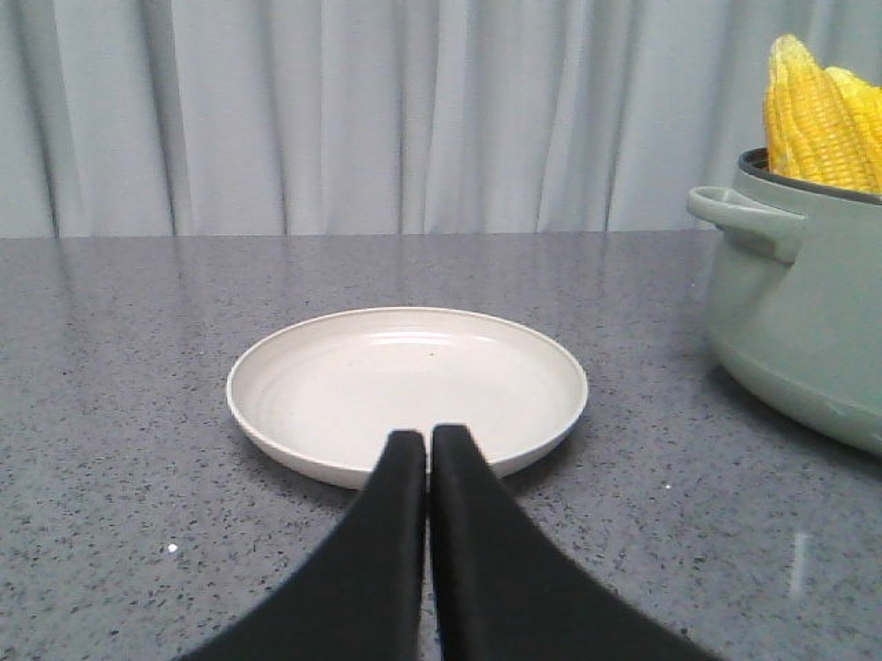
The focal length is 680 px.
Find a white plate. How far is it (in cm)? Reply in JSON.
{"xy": [320, 393], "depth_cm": 39.6}
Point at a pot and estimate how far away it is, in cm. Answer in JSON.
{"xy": [794, 295], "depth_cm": 34.5}
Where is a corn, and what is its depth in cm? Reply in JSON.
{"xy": [816, 145], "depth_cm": 37.2}
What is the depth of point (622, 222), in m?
0.80
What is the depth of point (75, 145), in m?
0.72
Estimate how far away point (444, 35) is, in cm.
70.5
